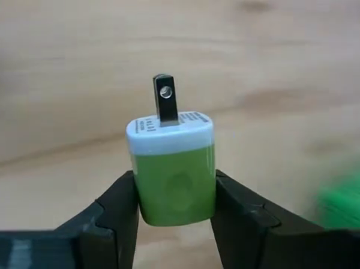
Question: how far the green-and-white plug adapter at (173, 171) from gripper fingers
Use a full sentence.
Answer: Distance from the claw tips to the green-and-white plug adapter at (173, 171) is estimated at 3.5 cm.

